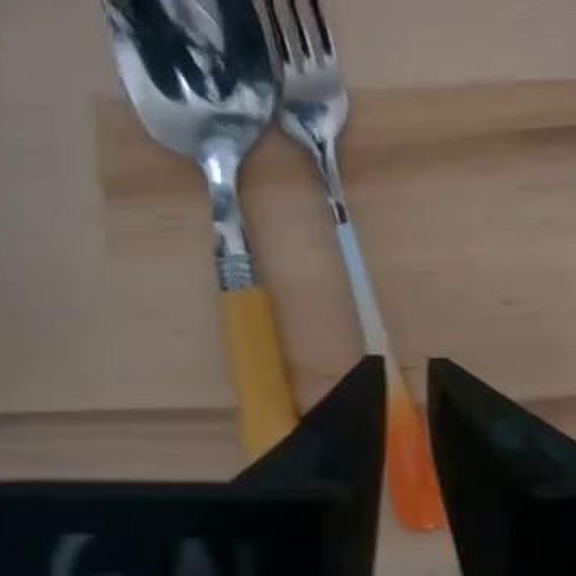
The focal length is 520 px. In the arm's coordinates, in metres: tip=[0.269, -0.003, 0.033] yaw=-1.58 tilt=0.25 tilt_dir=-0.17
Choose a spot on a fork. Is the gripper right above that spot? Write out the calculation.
Fork: pixel (356, 271)
Spot straight below the gripper: (395, 344)
Gap right in the image ≈ -0.011 m
Gap up in the image ≈ 0.021 m
Image right, in the arm's axes = (cos(yaw), sin(yaw)) = (cos(-1.58), sin(-1.58)) = (-0.009, -1.000)
Image up, in the arm's axes = (-sin(yaw), cos(yaw)) = (1.000, -0.009)
Move = gap right × image right + gap up × image up = -0.011 × (-0.009, -1.000) + 0.021 × (1.000, -0.009) = (0.021, 0.011) m
Goal = tip + move = (0.269, -0.003) + (0.021, 0.011) = (0.290, 0.008) m
Distance to move = √(0.021² + 0.011²) = 0.024 m
Lined up (within 0.02 m)? 0.024 ≥ 0.02, so no
